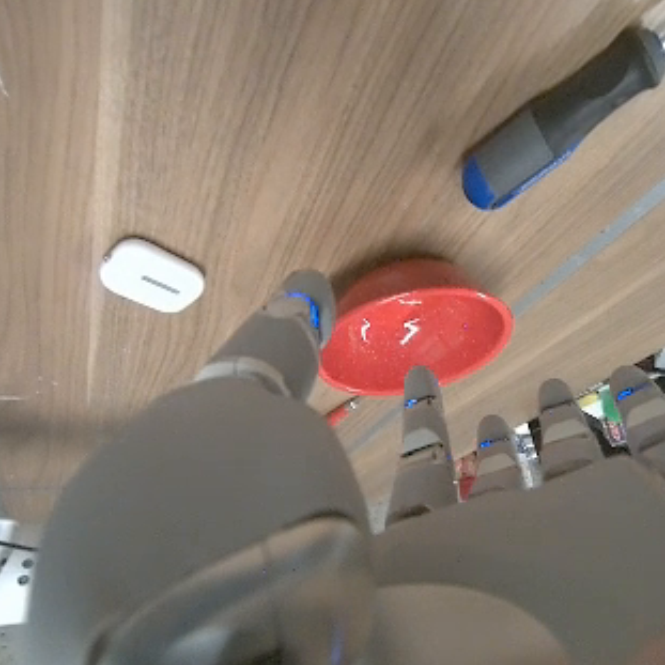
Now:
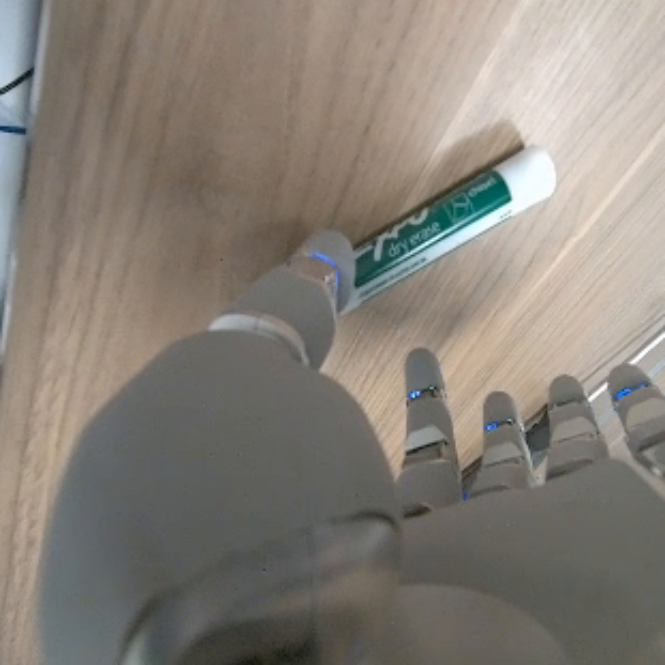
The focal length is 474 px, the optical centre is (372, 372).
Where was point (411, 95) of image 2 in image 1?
out of view
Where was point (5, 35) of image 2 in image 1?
out of view
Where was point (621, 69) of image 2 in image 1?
out of view
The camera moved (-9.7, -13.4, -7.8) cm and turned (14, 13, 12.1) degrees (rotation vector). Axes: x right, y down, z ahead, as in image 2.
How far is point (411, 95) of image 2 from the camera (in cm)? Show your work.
In image 1: out of view, so can't triangulate
Depth by eye: about 14.5 cm
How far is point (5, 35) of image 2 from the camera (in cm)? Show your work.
In image 1: out of view, so can't triangulate
Depth by eye: about 50.1 cm
